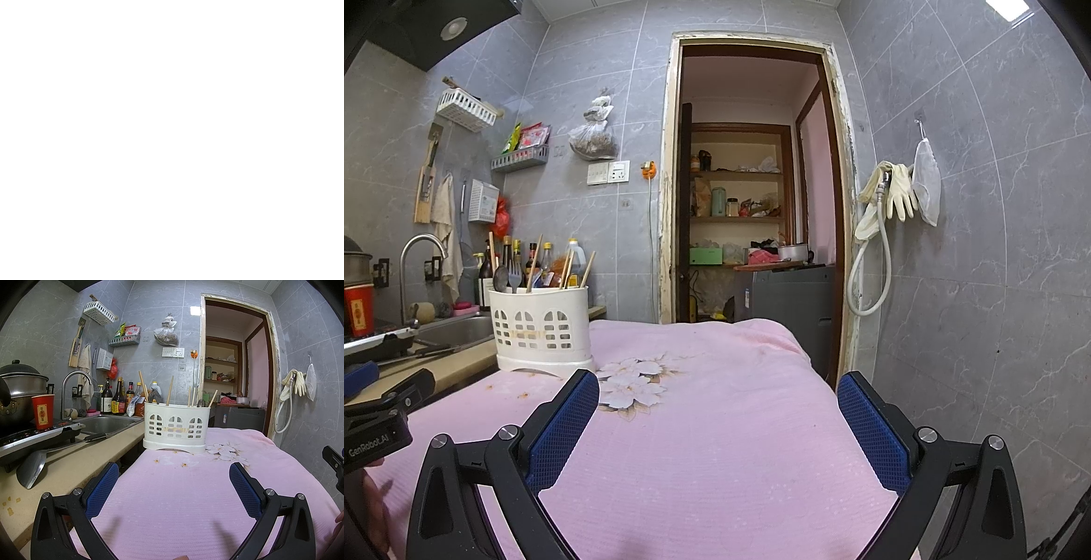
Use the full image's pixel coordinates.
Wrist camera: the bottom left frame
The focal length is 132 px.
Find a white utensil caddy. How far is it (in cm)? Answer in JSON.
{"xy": [176, 429], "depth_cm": 34.0}
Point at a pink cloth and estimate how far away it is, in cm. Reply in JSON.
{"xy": [183, 506], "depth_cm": 15.5}
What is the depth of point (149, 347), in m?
0.911
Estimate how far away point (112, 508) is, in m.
0.135
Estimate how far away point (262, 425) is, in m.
1.269
